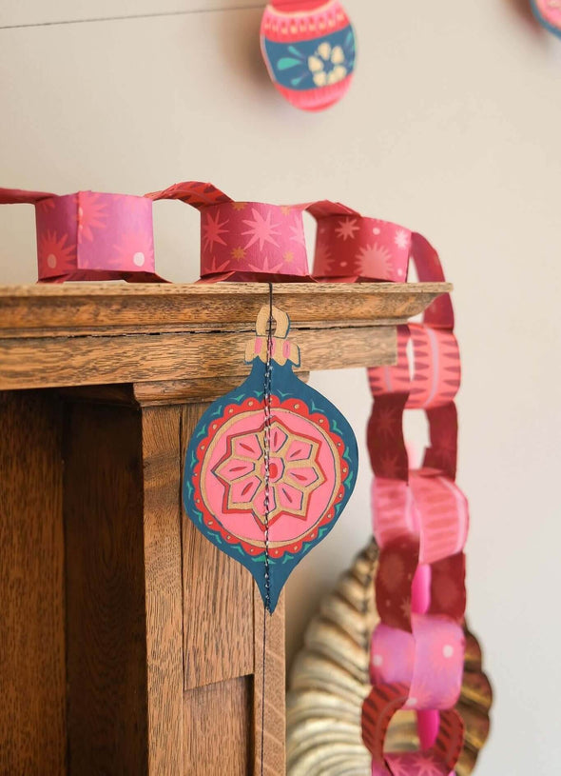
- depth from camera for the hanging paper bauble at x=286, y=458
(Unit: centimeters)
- Estimated at 57.3 cm.
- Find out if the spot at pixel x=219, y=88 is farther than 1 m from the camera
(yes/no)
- no
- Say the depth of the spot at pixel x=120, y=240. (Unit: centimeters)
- Somewhere near 56.6 cm.
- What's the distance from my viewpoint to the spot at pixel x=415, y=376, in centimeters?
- I'd estimate 68.2 cm.
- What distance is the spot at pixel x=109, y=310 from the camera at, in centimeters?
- It's 53.1 cm away.
